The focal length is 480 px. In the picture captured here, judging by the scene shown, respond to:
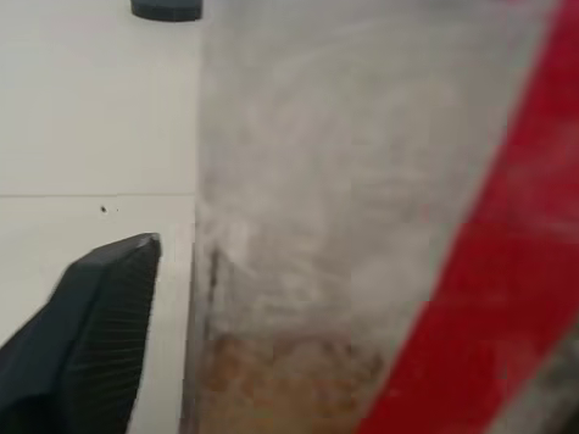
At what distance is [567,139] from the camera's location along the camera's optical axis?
0.167 feet

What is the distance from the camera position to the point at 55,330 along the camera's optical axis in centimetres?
6.3

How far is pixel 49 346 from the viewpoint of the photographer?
61mm

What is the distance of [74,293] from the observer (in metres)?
0.07

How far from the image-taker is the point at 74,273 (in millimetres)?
73

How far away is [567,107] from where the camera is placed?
50 millimetres

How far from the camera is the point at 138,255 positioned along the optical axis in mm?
85

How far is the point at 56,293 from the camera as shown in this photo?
0.226 ft

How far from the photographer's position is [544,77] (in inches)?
1.98

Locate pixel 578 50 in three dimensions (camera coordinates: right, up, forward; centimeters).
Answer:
(2.9, 1.7, 4.9)
